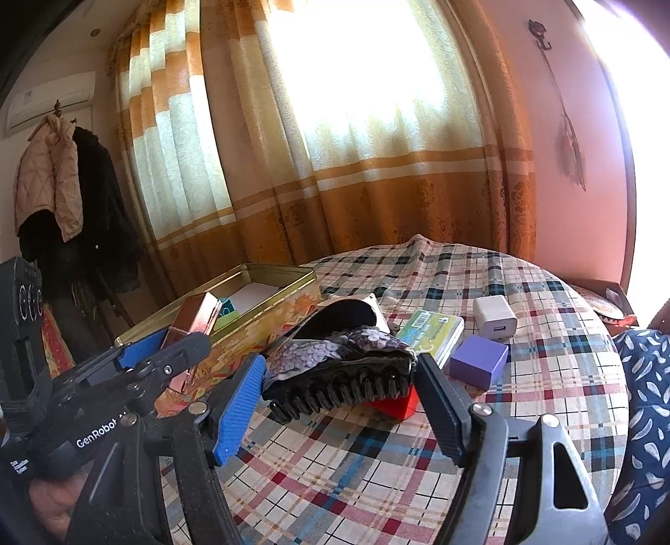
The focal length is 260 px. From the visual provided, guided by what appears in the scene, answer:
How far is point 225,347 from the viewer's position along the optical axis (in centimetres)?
24.6

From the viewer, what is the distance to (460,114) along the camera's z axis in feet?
1.65

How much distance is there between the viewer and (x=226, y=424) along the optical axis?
0.07 m

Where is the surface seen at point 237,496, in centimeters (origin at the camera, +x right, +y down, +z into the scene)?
(-6.9, 14.3, 12.4)

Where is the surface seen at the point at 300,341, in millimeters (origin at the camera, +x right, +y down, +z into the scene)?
(-17, 24, 118)

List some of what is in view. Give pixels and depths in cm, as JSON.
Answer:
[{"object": "tabletop", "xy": [335, 461], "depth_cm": 14.7}]

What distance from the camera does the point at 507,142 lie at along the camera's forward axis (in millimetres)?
447

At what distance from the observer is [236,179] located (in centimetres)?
76.2

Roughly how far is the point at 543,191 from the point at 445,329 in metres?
0.72

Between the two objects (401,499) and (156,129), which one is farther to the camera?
(156,129)

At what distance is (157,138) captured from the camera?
3.143ft

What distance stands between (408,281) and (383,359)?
0.28 metres

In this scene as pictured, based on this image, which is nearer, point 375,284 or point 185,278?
point 375,284

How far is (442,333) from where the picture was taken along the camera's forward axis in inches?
8.09

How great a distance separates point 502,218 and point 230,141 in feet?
2.83

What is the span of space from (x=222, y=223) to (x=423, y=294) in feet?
3.06

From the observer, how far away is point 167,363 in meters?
0.12

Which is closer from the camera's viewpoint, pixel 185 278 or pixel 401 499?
pixel 401 499
